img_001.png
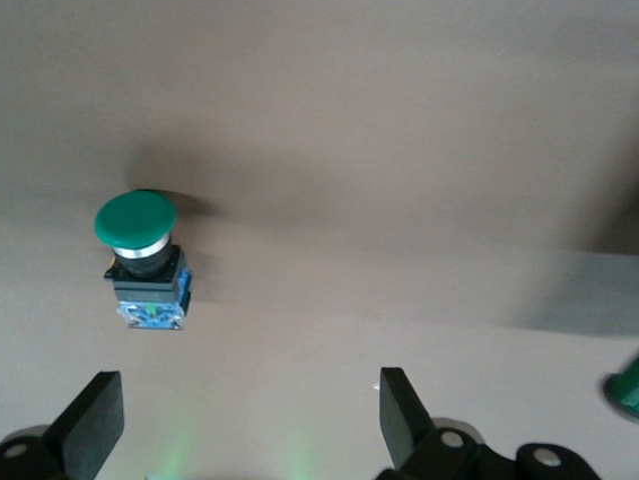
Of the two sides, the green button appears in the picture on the left.
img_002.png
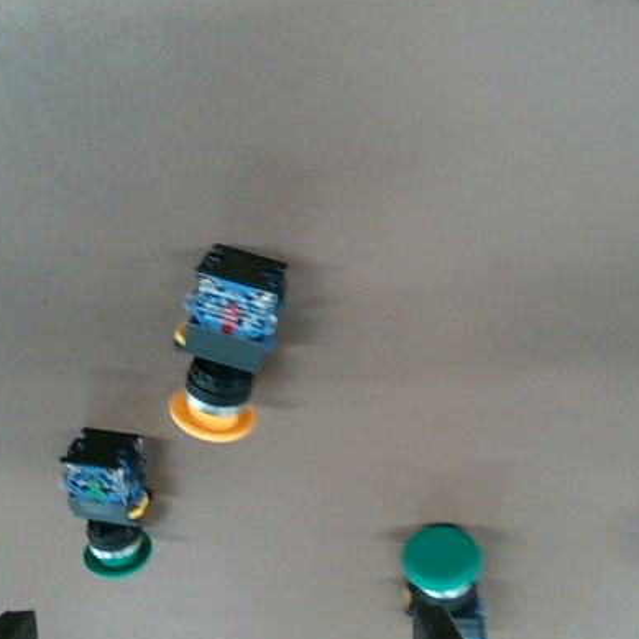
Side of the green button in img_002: right.
